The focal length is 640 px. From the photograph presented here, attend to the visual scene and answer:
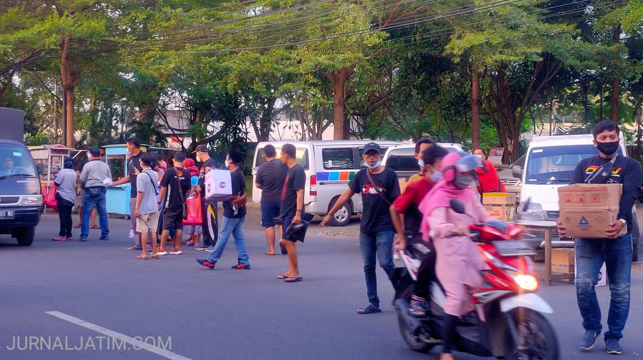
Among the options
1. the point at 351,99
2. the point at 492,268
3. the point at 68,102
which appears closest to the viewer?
the point at 492,268

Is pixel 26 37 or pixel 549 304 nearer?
pixel 549 304

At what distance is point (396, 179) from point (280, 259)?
181 inches

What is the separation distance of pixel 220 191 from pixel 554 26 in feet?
43.3

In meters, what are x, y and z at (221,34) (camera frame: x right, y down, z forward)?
(-3.11, -4.51, 19.97)

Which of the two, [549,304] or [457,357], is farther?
[549,304]

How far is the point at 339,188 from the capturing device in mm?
15539

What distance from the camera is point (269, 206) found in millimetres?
10164

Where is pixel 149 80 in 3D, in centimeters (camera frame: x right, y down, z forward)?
(-724, -420, 2714)

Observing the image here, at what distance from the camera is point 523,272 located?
420 centimetres

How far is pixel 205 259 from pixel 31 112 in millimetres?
36212

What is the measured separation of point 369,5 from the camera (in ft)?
59.8

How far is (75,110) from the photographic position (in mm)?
35188

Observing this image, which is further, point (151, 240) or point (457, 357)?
point (151, 240)

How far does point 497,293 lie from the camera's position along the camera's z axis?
420cm

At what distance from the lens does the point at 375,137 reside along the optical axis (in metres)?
27.8

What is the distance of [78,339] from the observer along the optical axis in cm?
570

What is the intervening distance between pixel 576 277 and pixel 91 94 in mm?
27976

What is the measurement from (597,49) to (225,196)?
15.0 meters

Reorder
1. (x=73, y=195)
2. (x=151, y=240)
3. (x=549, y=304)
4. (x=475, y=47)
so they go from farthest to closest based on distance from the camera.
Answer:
1. (x=475, y=47)
2. (x=73, y=195)
3. (x=151, y=240)
4. (x=549, y=304)

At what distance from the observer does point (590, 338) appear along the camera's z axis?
5.34 m

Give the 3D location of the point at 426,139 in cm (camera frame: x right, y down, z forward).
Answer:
(125, -48, 762)

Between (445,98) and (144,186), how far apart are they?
1711 centimetres
